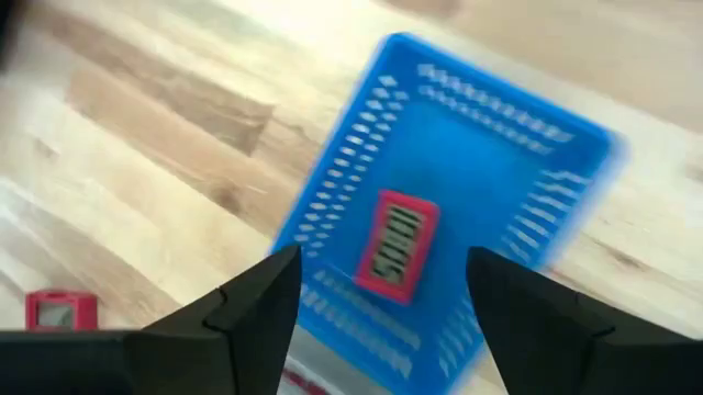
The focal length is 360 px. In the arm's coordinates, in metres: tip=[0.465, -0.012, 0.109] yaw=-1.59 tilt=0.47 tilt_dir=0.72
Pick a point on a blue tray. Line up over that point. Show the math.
Blue tray: at (482, 198)
Where the gripper would land: (427, 228)
Offset right in the image ≈ 0.031 m
Offset up in the image ≈ 0.019 m
Image right, in the arm's axes = (cos(yaw), sin(yaw)) = (cos(-1.59), sin(-1.59)) = (-0.019, -1.000)
Image up, in the arm's axes = (-sin(yaw), cos(yaw)) = (1.000, -0.019)
Move = offset right × image right + offset up × image up = 0.031 × (-0.019, -1.000) + 0.019 × (1.000, -0.019) = (0.018, -0.031) m
Target = tip + move = (0.465, -0.012) + (0.018, -0.031) = (0.483, -0.043) m
Length of the move = √(0.018² + (-0.031)²) = 0.036 m
Lined up already (within 0.02 m)? 0.036 ≥ 0.02, so no
